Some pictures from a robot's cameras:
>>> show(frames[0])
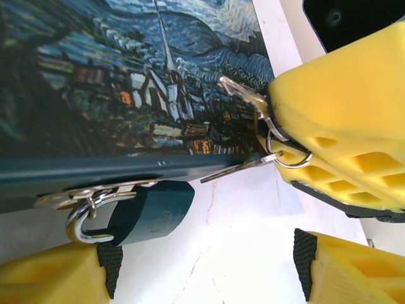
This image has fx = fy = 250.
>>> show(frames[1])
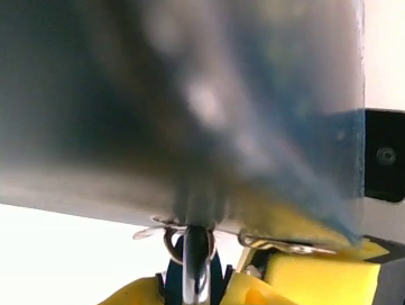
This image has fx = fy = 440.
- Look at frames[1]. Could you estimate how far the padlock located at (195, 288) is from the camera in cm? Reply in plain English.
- The camera is 7.9 cm from the padlock located at (195, 288).
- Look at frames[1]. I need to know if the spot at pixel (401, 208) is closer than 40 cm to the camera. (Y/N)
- Y.
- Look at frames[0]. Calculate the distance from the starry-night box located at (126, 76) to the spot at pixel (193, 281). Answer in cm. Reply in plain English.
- Straight line: 12.8 cm.
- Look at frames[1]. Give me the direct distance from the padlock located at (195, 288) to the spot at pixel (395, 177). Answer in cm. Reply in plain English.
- I'd say 15.0 cm.
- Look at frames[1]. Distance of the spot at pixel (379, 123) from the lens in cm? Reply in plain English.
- Looks like 20.5 cm.
